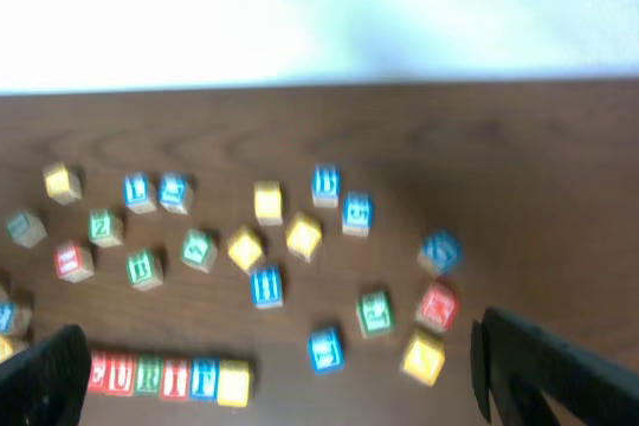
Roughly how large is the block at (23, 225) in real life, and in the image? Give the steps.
True size ≈ 4.8 cm
Opposite edges: (15, 213), (36, 244)
Size in the image = √((36 - 15)² + (244 - 213)²) = 37 px
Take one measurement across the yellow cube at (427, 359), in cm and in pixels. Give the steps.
True size ≈ 3.5 cm
Opposite edges: (406, 350), (441, 365)
Size in the image = √((441 - 406)² + (365 - 350)²) = 38 px
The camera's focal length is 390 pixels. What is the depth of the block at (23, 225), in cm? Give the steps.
Distance = focal length · true size / size in the image = 390 · 4.8 / 37 = 50.6 cm
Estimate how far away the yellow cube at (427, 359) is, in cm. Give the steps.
Distance = focal length · true size / size in the image = 390 · 3.5 / 38 = 35.9 cm
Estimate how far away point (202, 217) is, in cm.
48.8
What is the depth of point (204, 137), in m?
0.534
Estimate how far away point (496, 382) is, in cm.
8.6
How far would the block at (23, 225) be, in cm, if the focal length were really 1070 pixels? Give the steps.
Distance = focal length · true size / size in the image = 1070 · 4.8 / 37 = 138.8 cm
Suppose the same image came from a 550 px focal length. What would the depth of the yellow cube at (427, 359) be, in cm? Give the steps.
Distance = focal length · true size / size in the image = 550 · 3.5 / 38 = 50.7 cm
